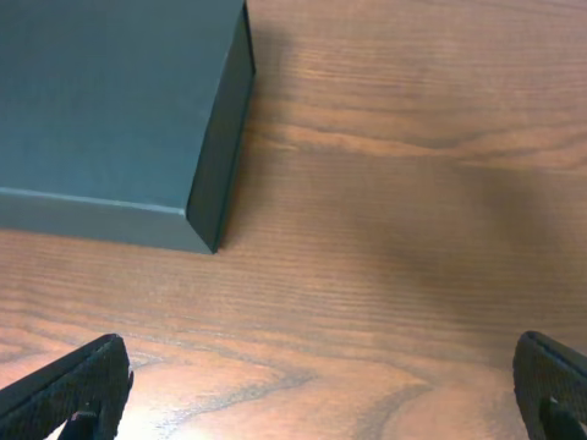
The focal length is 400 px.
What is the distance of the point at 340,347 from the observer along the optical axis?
284 millimetres

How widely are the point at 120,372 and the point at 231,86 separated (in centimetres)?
23.3

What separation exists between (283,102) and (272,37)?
78 mm

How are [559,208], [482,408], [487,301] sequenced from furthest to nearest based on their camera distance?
[559,208], [487,301], [482,408]

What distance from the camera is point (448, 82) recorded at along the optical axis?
366 mm

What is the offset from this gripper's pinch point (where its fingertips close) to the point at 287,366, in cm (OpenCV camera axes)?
(-0.8, 6.8, 18.5)

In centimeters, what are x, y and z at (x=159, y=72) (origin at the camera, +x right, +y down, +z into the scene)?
(-8.6, -9.6, 26.0)

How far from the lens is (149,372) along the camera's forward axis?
11.02 inches

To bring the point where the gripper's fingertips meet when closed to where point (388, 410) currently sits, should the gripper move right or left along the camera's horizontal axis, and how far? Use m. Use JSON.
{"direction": "right", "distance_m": 0.060}

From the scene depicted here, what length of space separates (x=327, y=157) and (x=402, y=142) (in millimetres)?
69

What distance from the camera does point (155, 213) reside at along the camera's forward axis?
229mm

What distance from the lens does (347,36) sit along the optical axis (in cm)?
38.7

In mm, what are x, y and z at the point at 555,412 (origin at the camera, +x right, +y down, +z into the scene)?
(54, 40, 79)

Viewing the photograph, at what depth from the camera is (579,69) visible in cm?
37.2

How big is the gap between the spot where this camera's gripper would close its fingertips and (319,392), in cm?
19.8

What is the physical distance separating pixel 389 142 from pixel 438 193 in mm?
62

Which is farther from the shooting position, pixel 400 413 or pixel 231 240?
pixel 231 240

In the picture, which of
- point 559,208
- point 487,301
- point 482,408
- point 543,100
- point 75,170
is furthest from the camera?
point 543,100

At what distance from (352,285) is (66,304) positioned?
211mm

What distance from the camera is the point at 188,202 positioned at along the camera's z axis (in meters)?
0.23

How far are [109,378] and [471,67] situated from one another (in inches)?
15.68

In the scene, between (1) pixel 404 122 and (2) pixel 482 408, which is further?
(1) pixel 404 122

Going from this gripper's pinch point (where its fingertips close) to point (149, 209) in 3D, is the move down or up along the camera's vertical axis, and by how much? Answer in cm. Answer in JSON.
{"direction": "up", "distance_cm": 4.0}

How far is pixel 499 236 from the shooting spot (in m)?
0.31

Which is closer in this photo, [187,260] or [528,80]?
[187,260]

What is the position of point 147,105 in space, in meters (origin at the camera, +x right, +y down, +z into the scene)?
(-0.091, -0.071, 0.251)

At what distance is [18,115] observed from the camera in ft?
0.82
